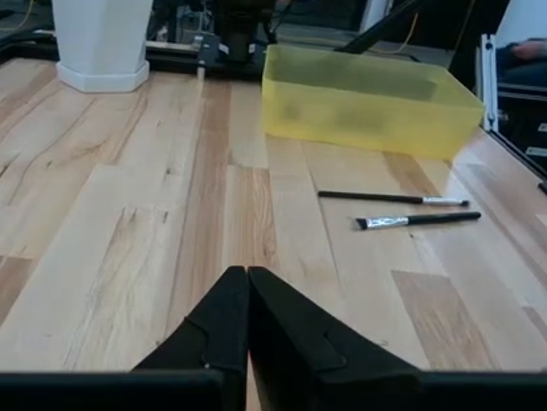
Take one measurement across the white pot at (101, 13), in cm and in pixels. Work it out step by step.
Real span ≈ 11.8 cm
Edges: (56, 31), (144, 35)
Span in pixels = √((144 - 56)² + (35 - 31)²) = 88 px
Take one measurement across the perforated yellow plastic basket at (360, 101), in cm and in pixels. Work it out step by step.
Real span ≈ 24.3 cm
Edges: (263, 87), (481, 118)
Span in pixels = √((481 - 263)² + (118 - 87)²) = 220 px
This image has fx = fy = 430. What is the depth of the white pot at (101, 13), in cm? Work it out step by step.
Depth = focal length · real span / span in pixels = 430 · 11.8 / 88 = 57.7 cm
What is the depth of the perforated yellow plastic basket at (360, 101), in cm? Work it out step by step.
Depth = focal length · real span / span in pixels = 430 · 24.3 / 220 = 47.5 cm
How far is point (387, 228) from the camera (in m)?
0.38
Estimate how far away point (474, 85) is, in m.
0.65
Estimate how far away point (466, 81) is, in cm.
66.6
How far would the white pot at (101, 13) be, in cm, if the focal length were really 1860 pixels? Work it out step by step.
Depth = focal length · real span / span in pixels = 1860 · 11.8 / 88 = 249.4 cm
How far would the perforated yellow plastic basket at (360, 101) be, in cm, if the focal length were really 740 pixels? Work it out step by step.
Depth = focal length · real span / span in pixels = 740 · 24.3 / 220 = 81.7 cm
